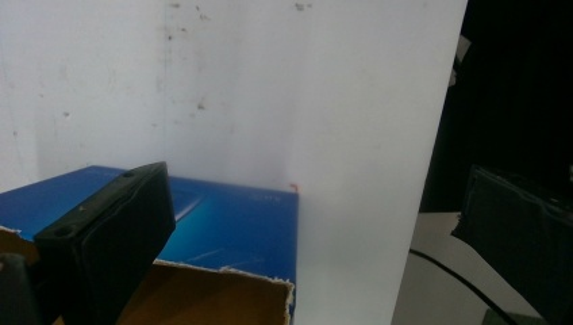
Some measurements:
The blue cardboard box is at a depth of 20 cm.
